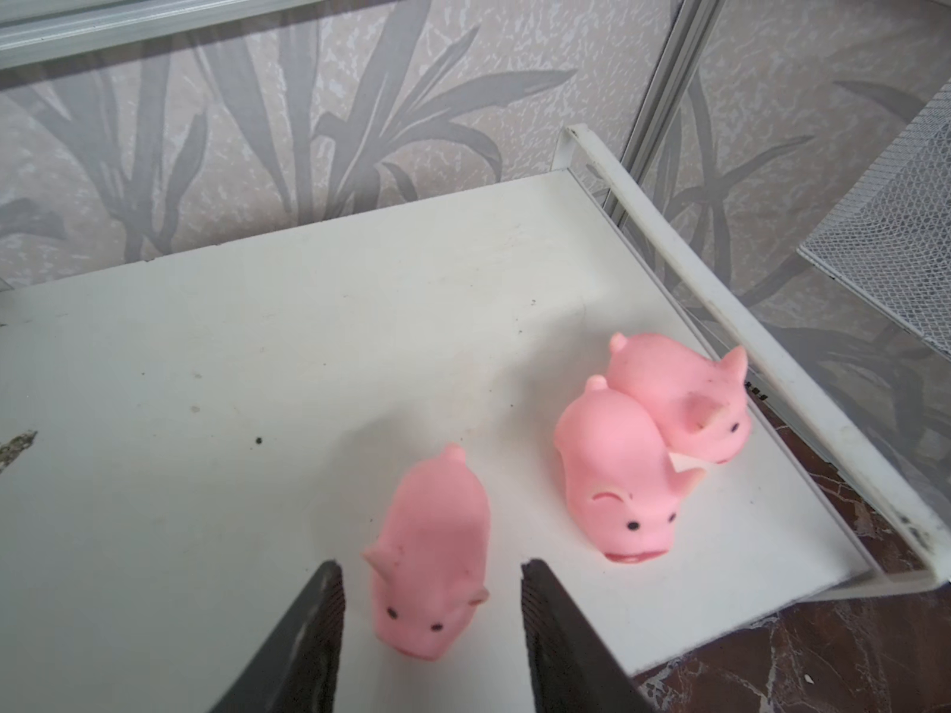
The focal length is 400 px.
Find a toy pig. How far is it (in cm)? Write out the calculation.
Position in the image: (627, 491)
Edges: (574, 517), (660, 433)
Size in pixels = √((660 − 574)² + (517 − 433)²) = 120 px
Physical size ≈ 3.4 cm
Depth = focal length × physical size ÷ size in pixels = 400 × 3.4 ÷ 120 = 11.3 cm
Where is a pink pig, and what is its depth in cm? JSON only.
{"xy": [686, 387], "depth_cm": 12.5}
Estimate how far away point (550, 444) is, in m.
0.141
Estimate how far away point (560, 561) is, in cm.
12.2
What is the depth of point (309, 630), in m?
0.071
